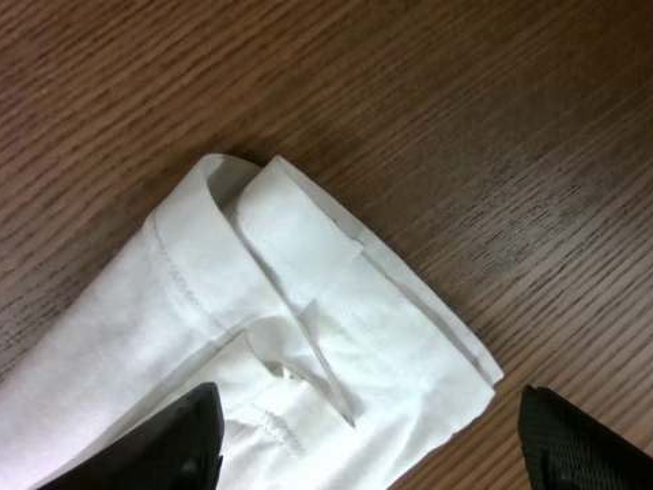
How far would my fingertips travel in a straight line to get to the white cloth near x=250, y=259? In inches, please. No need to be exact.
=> Something like 3 inches.
